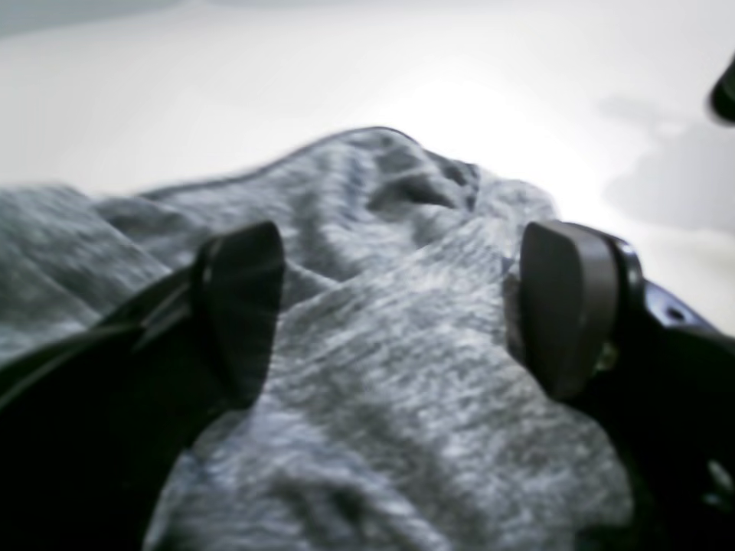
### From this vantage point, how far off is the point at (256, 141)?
8.0 inches

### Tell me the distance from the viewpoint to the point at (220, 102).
8.9 inches

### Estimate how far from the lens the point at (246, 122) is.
8.4 inches

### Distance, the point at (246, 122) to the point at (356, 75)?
2.9 inches

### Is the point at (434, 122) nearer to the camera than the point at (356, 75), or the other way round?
the point at (434, 122)

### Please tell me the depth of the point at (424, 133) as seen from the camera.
8.1 inches

